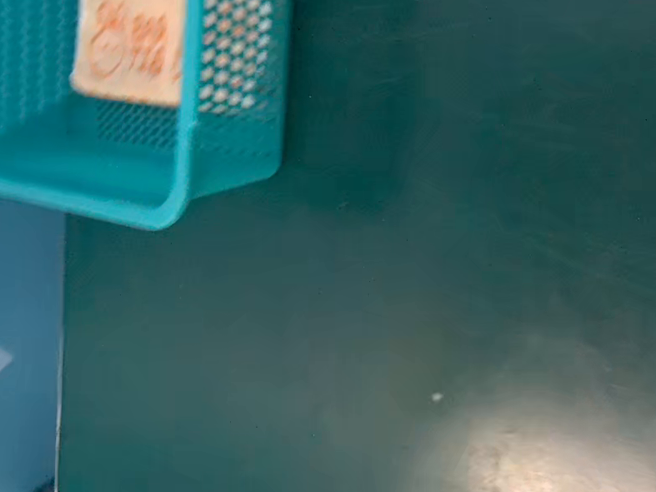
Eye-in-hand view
I'd like to know the distance between the surface at (351,228) and the surface at (312,395). (Unit: millimeters) ~130 mm
I'd like to know the distance between the surface at (374,238) and the surface at (35,429). (Unit: millimeters) ~571 mm
I'd like to know the distance between the surface at (109,322) and the surface at (354,58). (Unit: millimeters) ~394 mm
Compared with the surface at (35,429), is the surface at (374,238) farther from the camera? Answer yes or no. no
The surface at (354,58) or the surface at (109,322): which one is nearer the camera? the surface at (354,58)
